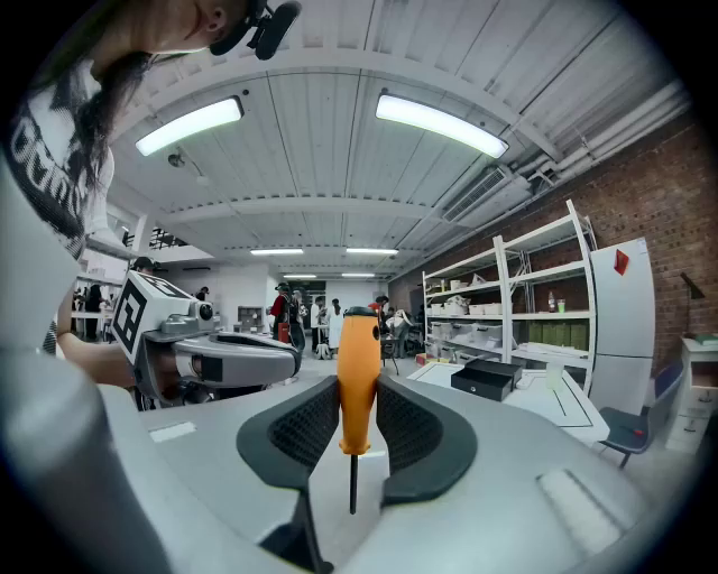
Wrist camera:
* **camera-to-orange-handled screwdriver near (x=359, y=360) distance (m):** 0.10
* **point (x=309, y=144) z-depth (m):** 1.52
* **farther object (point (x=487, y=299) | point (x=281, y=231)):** point (x=281, y=231)
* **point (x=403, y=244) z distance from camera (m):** 4.56
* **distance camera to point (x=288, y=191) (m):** 2.30
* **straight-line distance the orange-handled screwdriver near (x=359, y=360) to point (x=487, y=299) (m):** 3.45
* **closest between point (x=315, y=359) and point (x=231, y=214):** point (x=231, y=214)
